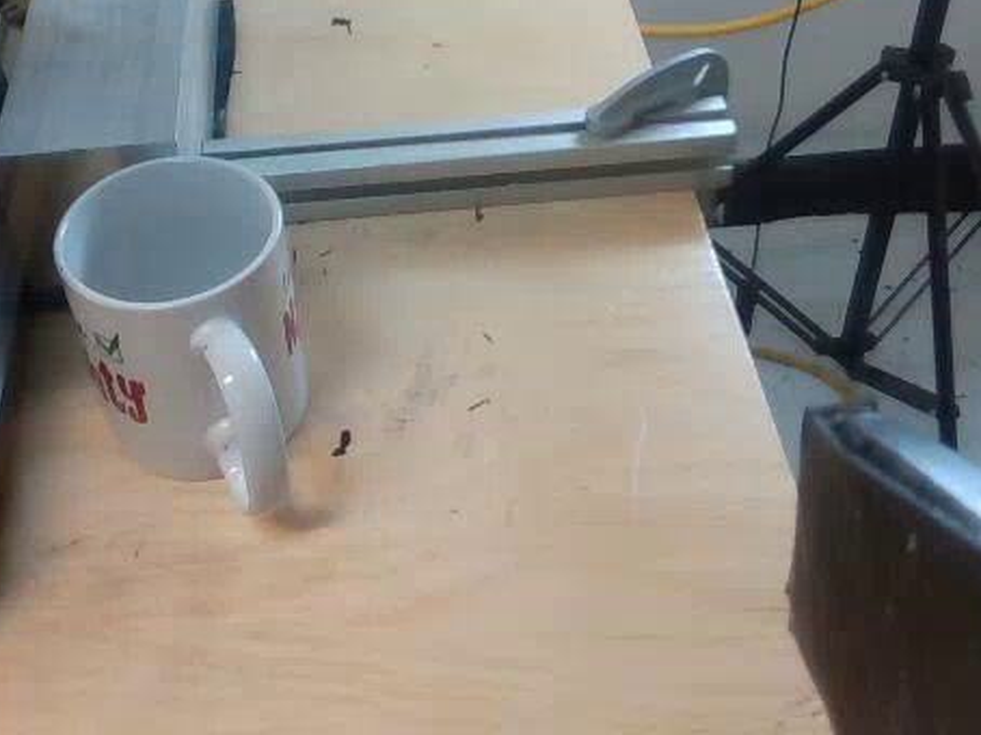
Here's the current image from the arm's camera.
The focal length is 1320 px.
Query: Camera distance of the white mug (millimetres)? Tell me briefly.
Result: The white mug is at a depth of 517 mm.
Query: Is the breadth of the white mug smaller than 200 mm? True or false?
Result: True.
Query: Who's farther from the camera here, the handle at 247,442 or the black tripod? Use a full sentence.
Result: Of the handle at 247,442 and the black tripod, the one farther from the camera is the black tripod.
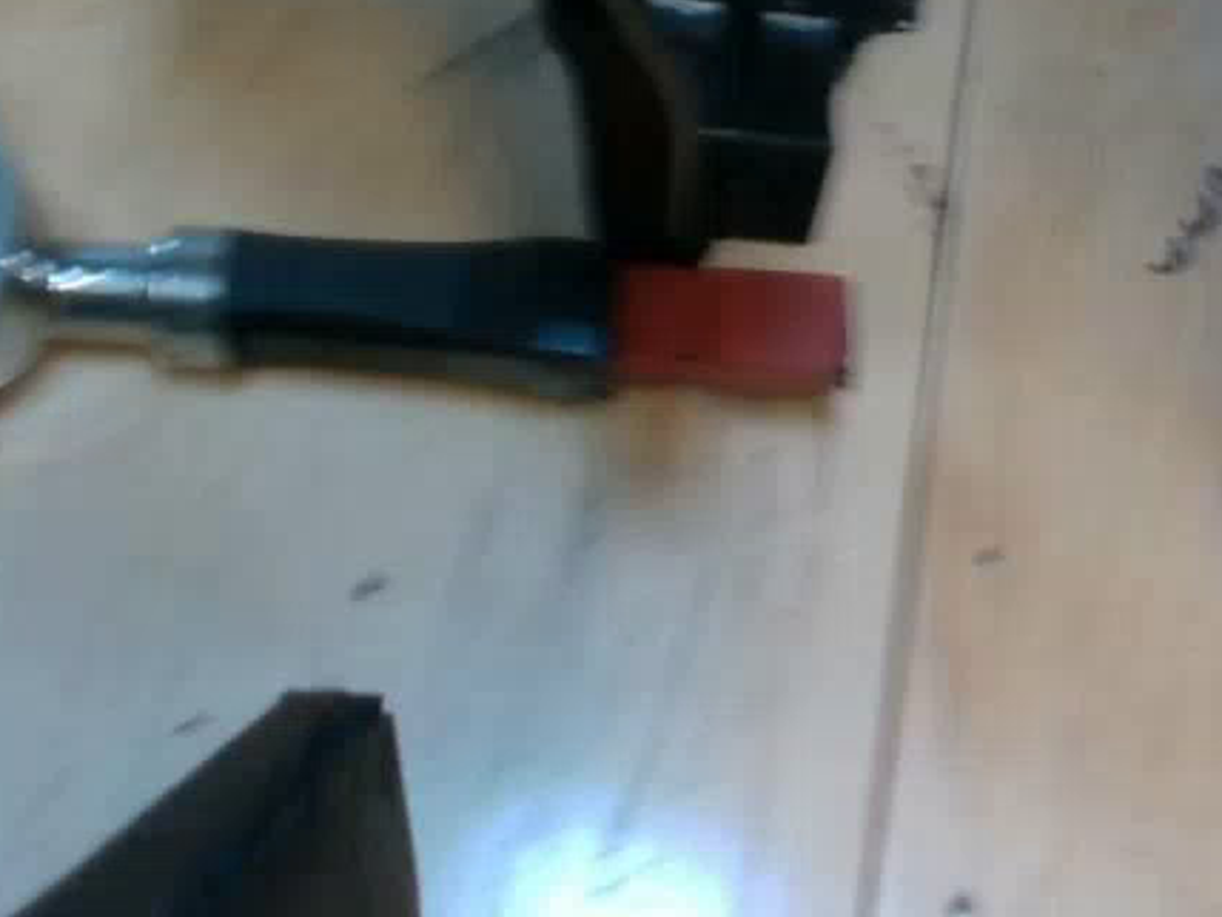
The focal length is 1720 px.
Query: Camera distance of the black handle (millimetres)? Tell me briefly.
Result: The black handle is at a depth of 330 mm.
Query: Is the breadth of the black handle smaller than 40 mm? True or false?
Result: True.
